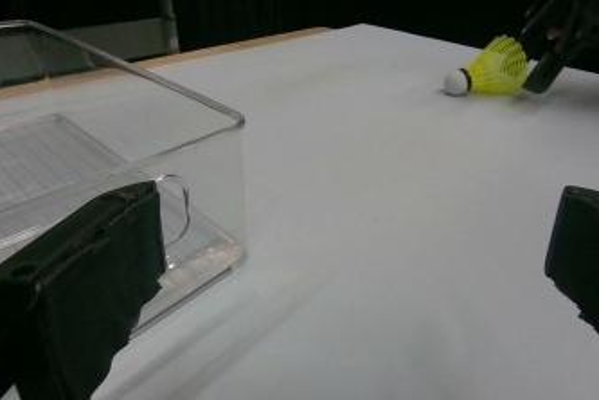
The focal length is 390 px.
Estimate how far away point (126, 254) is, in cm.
7.3
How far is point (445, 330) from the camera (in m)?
0.174
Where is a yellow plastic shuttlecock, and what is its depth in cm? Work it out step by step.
Position in the image: (493, 67)
Endpoints: (474, 57), (503, 95)
Span in pixels = sqrt((503 - 474)^2 + (95 - 57)^2) = 48 px
Real span ≈ 5.5 cm
Distance from the camera = focal length * real span / span in pixels = 390 * 5.5 / 48 = 44.7 cm
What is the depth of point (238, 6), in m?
1.150
